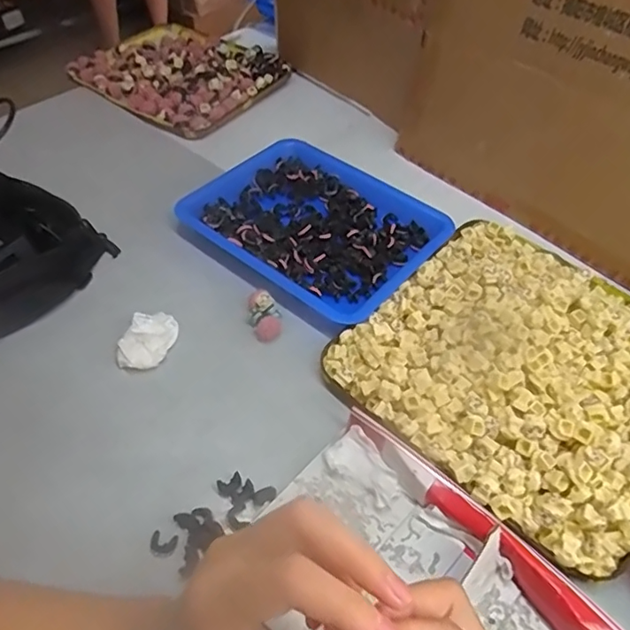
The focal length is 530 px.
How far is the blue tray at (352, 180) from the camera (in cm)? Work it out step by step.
Opposite edges: (175, 204), (454, 229)
Real size ≈ 26.7 cm
Size in the image = sqrt((454 - 175)^2 + (229 - 204)^2) = 280 px
Depth = focal length * real size / size in the image = 530 * 26.7 / 280 = 50.5 cm
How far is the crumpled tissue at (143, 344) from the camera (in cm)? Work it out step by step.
Opposite edges: (118, 341), (176, 341)
Real size ≈ 4.6 cm
Size in the image = 176 - 118 = 58 px
Depth = focal length * real size / size in the image = 530 * 4.6 / 58 = 42.0 cm
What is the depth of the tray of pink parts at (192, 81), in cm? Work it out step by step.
Opposite edges: (67, 66), (290, 74)
Real size ≈ 29.3 cm
Size in the image = sqrt((290 - 67)^2 + (74 - 66)^2) = 223 px
Depth = focal length * real size / size in the image = 530 * 29.3 / 223 = 69.6 cm
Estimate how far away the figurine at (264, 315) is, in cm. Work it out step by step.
Opposite edges: (254, 291), (275, 339)
Real size ≈ 4.3 cm
Size in the image = sqrt((275 - 254)^2 + (339 - 291)^2) = 52 px
Depth = focal length * real size / size in the image = 530 * 4.3 / 52 = 43.8 cm
